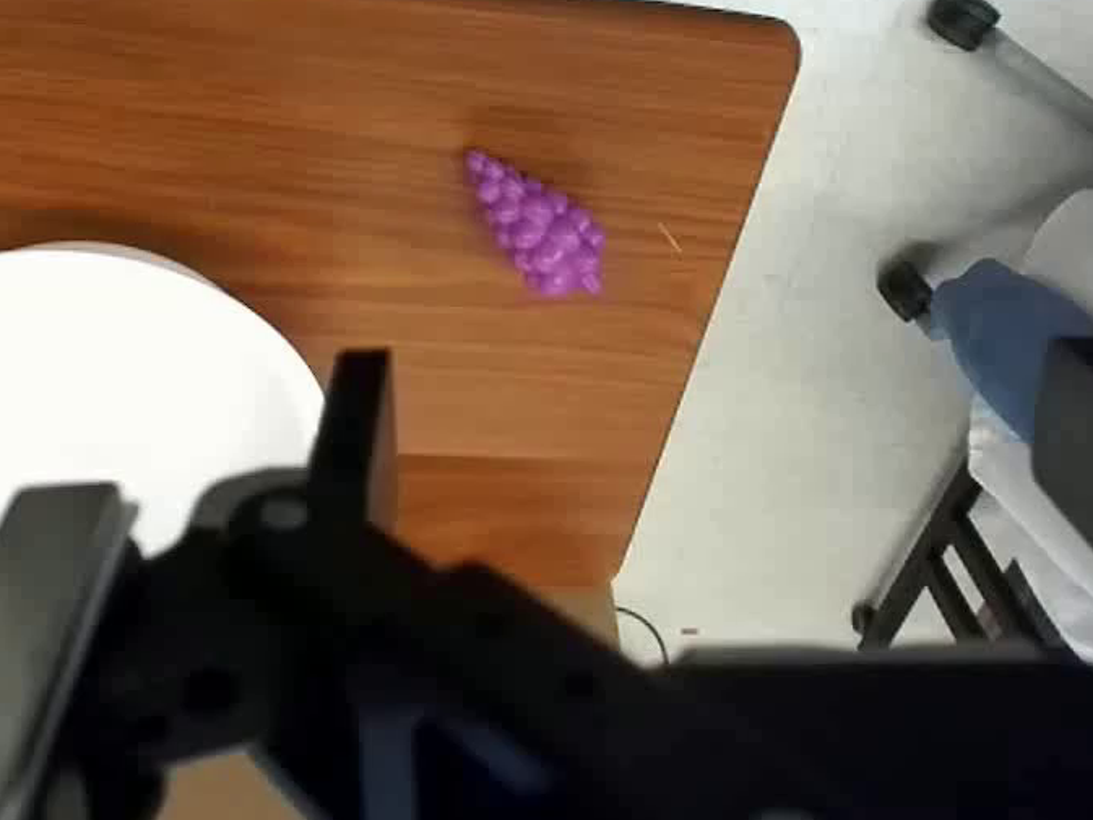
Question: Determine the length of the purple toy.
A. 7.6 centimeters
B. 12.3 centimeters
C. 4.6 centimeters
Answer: A. 7.6 centimeters

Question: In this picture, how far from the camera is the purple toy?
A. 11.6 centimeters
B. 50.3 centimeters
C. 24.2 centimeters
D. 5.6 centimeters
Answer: B. 50.3 centimeters

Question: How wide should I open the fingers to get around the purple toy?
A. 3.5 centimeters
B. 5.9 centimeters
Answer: A. 3.5 centimeters

